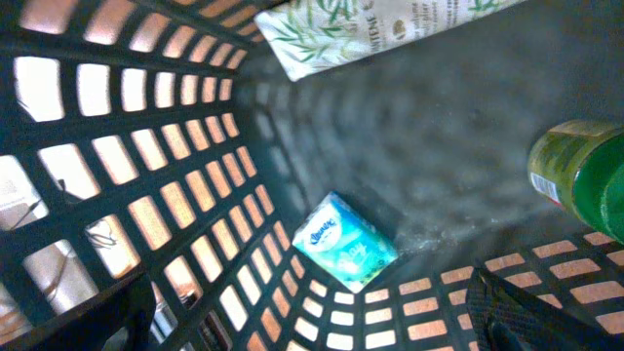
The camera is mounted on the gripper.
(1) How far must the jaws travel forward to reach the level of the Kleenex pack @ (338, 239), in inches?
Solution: 5.4
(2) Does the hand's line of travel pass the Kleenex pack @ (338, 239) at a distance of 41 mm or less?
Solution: No.
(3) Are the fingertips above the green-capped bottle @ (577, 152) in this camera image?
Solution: No.
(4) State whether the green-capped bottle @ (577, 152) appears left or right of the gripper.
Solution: right
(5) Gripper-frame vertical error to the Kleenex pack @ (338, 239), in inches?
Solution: down by 3.4
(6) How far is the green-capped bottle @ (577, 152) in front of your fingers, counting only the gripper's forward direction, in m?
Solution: 0.111
